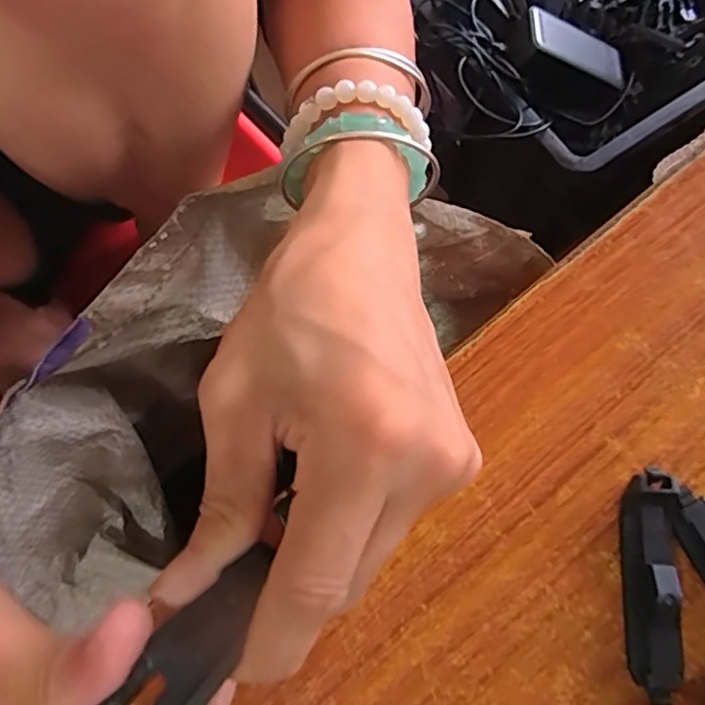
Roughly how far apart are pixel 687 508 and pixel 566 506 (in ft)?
0.137

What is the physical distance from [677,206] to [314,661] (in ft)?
0.761

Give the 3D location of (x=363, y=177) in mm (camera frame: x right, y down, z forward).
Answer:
(3, -55, 189)

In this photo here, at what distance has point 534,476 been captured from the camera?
0.234 meters

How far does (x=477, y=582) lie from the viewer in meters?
0.227

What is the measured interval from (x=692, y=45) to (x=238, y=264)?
24.35 inches

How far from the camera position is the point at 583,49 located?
599mm

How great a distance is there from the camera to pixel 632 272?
25.0cm

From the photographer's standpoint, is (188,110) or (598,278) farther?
(598,278)

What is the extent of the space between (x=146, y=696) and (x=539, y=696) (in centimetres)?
13.8

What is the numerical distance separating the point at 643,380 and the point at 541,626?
0.101 m

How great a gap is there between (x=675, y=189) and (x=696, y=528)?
0.456ft

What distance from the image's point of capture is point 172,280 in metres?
0.274

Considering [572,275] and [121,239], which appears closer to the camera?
[572,275]

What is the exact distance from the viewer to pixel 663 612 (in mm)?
214

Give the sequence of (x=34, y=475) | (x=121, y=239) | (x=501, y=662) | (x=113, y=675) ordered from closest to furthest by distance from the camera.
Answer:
(x=113, y=675), (x=501, y=662), (x=34, y=475), (x=121, y=239)

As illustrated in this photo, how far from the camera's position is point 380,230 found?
176mm

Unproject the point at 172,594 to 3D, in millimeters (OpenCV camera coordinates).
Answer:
(-43, 58, 150)

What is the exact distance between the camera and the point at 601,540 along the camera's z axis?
0.748ft

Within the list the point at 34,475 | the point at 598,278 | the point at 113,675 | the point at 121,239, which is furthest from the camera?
the point at 121,239

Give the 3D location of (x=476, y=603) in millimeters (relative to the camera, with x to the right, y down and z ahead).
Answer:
(45, 91, 225)

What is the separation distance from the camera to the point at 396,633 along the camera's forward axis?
224 millimetres
